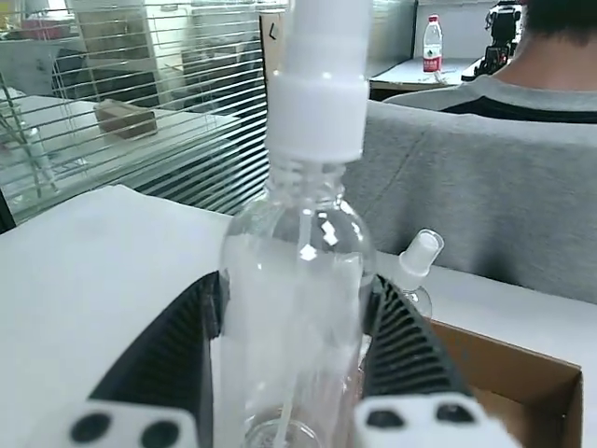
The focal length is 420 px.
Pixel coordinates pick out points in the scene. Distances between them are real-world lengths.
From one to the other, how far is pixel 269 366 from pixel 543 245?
395 millimetres

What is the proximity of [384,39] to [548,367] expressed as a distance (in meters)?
1.535

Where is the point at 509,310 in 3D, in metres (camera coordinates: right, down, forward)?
(0.209, 0.088, 0.435)

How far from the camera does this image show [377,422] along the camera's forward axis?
74 mm

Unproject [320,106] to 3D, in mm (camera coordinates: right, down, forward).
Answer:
(3, -25, 90)

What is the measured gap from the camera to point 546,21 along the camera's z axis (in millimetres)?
440

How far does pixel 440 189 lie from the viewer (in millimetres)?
443

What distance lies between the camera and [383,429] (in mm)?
73

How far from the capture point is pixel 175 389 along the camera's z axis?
0.279 ft

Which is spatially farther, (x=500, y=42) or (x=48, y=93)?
(x=500, y=42)

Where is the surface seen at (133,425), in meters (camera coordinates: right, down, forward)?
(-0.029, 0.033, 0.070)

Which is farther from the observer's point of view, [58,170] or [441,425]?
[58,170]

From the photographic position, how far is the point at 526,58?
46.9 centimetres

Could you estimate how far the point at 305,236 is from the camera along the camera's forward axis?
10.5 cm

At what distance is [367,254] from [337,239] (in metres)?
0.011

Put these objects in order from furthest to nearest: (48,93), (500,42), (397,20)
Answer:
(397,20) > (500,42) > (48,93)

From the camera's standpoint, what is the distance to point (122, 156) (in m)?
0.833

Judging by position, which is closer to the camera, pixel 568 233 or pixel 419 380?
pixel 419 380

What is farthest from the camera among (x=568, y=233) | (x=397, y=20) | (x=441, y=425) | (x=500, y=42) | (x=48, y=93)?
(x=397, y=20)

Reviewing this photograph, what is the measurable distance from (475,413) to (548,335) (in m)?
0.389

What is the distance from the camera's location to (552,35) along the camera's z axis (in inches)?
17.38

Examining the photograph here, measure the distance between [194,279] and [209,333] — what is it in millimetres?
405

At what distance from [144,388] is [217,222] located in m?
0.542
